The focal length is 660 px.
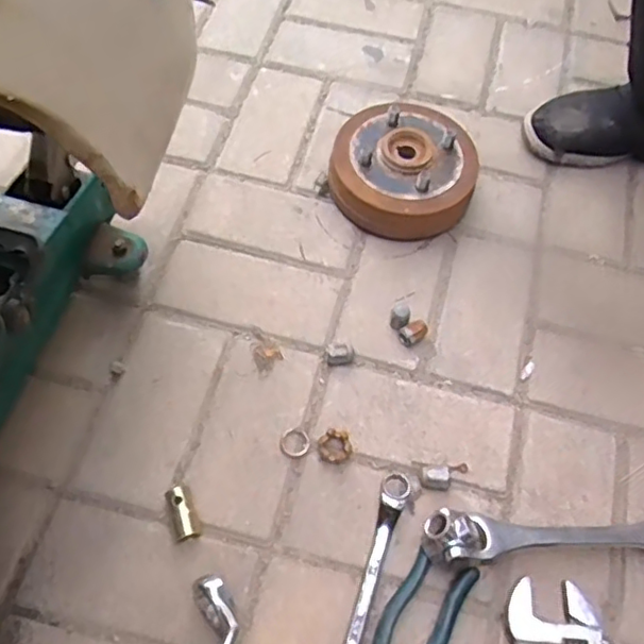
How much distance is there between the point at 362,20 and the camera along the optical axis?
0.911 m

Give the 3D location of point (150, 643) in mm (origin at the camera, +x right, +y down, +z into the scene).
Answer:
(-140, 262, 537)

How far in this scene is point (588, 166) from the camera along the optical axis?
2.525 feet

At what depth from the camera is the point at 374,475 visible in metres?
0.612

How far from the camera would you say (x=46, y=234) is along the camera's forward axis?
57.5 cm

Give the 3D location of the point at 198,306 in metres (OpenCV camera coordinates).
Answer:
(-0.129, -0.016, 0.688)

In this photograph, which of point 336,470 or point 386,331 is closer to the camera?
point 336,470

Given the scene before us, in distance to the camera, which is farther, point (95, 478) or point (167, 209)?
point (167, 209)

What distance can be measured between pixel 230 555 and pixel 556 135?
57.7cm

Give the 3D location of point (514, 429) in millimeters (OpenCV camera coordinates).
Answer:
(188, 105, 643)

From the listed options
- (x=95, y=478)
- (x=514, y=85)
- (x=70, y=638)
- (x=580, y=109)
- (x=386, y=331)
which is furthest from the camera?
(x=514, y=85)

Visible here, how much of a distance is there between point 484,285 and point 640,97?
0.265 m

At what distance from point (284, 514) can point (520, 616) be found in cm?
21.6

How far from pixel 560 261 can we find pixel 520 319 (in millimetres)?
92

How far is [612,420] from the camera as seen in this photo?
654 millimetres

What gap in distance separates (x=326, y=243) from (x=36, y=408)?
0.342 metres

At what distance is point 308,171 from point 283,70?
0.175m

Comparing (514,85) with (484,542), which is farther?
(514,85)

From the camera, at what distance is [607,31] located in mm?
872

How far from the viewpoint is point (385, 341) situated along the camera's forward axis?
0.682 metres

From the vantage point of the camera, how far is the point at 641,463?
0.629 meters

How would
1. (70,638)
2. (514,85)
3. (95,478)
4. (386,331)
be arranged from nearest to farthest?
(70,638)
(95,478)
(386,331)
(514,85)

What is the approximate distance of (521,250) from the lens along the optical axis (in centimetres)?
74.5
